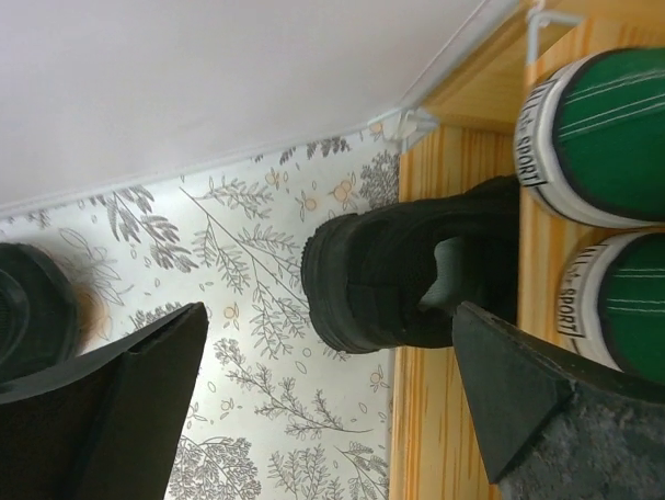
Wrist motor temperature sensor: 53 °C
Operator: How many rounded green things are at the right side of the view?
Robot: There are two rounded green things on the right.
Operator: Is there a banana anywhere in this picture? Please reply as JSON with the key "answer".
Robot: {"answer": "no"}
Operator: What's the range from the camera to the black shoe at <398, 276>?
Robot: ~21.0cm
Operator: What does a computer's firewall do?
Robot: Filters network traffic to block unwanted connections
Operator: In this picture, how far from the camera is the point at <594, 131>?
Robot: ~14.2cm
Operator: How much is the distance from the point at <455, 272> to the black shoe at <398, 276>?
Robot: ~3.6cm
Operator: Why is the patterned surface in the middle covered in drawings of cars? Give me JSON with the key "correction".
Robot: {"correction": "The surface is not covered in cars; it has drawings of leafy plants and sprigs."}
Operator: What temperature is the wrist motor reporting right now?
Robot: 53 °C
